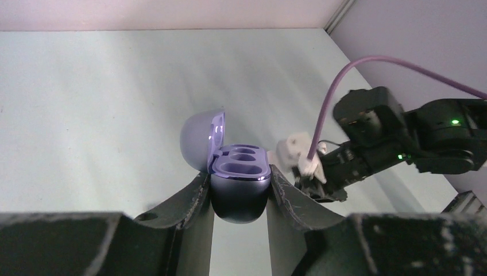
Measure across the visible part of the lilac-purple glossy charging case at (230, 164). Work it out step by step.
True size ~ 5.6 cm
Edge pixels: (200, 112), (259, 215)
Size in the image = sqrt((259 - 200)**2 + (215 - 112)**2) = 119 px
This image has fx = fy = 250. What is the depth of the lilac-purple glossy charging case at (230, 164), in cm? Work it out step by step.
Depth = focal length * true size / size in the image = 250 * 5.6 / 119 = 11.8 cm
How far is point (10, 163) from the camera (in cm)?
34.4
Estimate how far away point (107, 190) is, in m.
0.374
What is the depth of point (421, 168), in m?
0.305
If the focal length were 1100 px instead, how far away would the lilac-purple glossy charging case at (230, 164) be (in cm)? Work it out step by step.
Depth = focal length * true size / size in the image = 1100 * 5.6 / 119 = 51.8 cm
